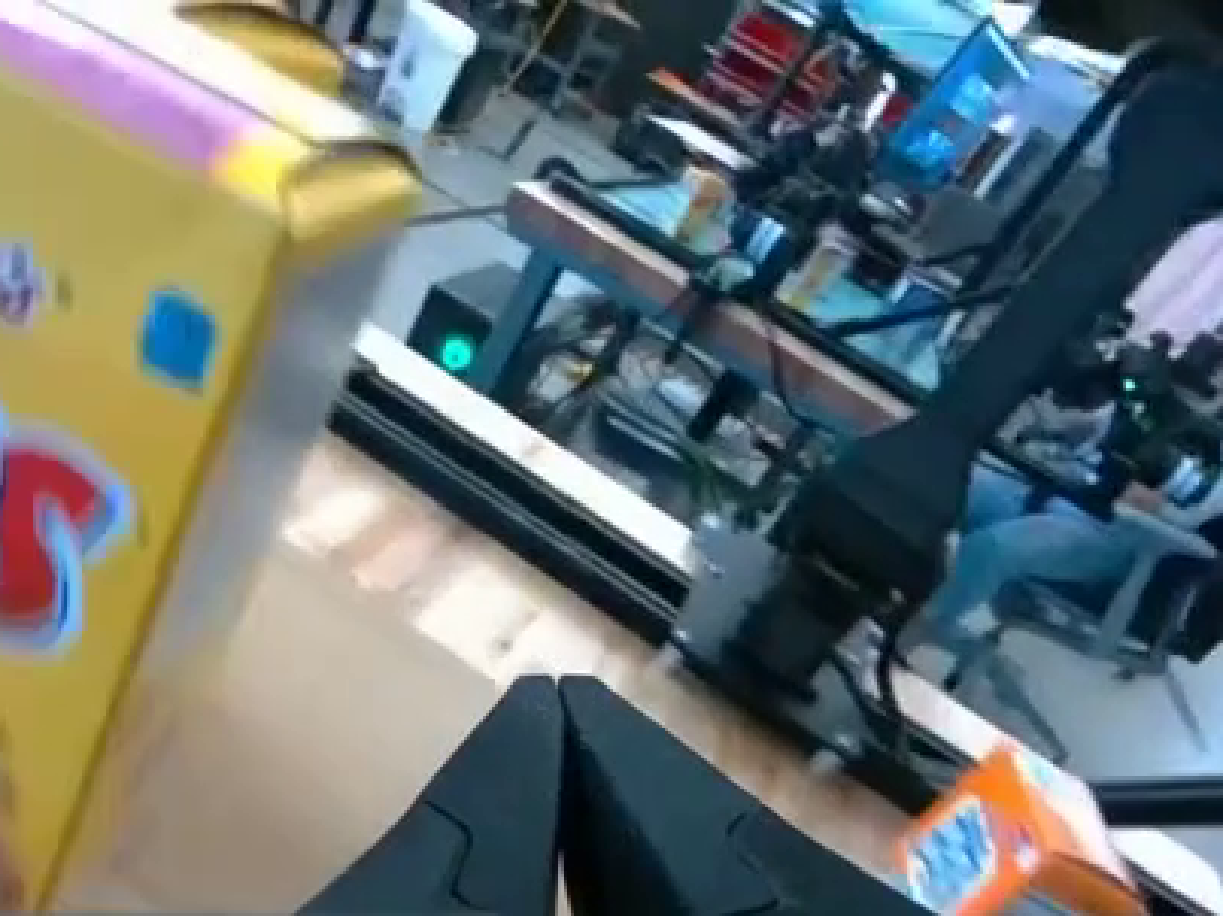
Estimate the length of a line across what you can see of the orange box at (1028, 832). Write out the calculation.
Real span ≈ 8.1 cm
Edges: (909, 831), (1109, 834)
Apparent span = √((1109 - 909)² + (834 - 831)²) = 200 px
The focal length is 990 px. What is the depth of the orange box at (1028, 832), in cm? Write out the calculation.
Distance from the camera = focal length × real span / apparent span = 990 × 8.1 / 200 = 40.1 cm
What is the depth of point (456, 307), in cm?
215.6
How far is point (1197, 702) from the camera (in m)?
3.179
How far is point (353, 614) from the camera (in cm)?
24.9
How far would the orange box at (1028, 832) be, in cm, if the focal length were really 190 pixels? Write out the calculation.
Distance from the camera = focal length × real span / apparent span = 190 × 8.1 / 200 = 7.7 cm
